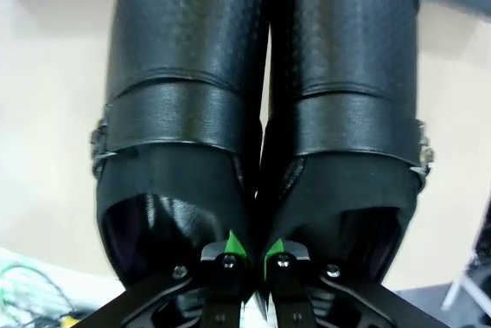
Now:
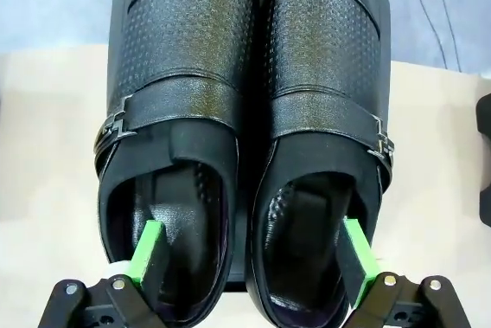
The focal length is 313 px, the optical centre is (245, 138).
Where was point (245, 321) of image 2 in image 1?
[72, 50]
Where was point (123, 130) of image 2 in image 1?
moved
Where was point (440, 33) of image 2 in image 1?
out of view
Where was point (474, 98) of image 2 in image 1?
out of view
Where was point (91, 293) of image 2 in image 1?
on the gripper
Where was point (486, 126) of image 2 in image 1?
out of view
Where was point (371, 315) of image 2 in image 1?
on the gripper
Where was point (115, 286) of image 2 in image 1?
on the gripper
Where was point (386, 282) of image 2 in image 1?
on the gripper
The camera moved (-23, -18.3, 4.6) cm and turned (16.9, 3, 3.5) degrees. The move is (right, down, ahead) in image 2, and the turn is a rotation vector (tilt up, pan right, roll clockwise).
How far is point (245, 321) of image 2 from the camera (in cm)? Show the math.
In image 1: (72, 50)
Lens distortion: too large to triangulate
Depth by eye ≈ 28.6 cm
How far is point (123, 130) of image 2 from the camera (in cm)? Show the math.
In image 1: it moved, so can't triangulate
Depth by eye ≈ 12.9 cm
